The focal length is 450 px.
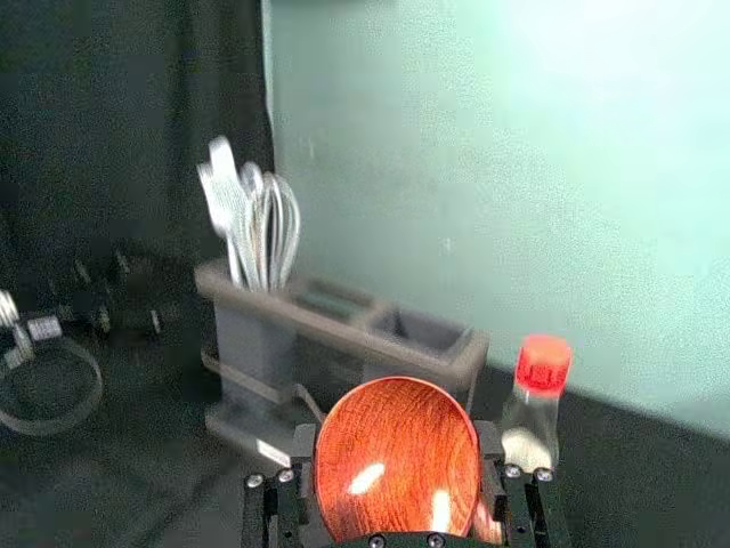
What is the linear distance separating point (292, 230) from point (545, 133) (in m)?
0.529

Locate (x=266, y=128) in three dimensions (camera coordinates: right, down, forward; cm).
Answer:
(-20.9, -31.3, 95.6)

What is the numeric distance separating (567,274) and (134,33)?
850 mm

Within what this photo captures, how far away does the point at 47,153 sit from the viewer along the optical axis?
736mm

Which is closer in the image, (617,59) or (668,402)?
(617,59)

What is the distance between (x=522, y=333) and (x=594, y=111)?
401mm

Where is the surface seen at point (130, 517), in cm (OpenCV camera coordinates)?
(-17.6, 18.2, 33.4)

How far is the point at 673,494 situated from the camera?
391 millimetres

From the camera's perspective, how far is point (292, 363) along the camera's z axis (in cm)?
39.5

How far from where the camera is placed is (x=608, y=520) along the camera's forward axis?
364 millimetres

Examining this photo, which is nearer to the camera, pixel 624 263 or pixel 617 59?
pixel 617 59

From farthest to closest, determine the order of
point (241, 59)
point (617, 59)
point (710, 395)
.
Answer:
point (241, 59) → point (710, 395) → point (617, 59)

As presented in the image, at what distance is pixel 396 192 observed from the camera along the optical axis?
87.8 cm

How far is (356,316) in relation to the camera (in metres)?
0.318

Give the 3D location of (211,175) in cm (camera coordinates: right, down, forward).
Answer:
(-11.8, -7.7, 34.6)

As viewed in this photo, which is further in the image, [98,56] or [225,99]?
[225,99]

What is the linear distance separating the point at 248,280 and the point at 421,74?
0.574m

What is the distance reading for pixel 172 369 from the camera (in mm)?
496

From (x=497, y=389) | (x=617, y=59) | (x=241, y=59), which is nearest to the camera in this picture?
(x=497, y=389)

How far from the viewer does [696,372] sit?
71.0cm

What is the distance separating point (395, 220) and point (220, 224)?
0.581 m

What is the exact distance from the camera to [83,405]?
43.7cm

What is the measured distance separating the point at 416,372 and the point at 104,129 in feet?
2.521
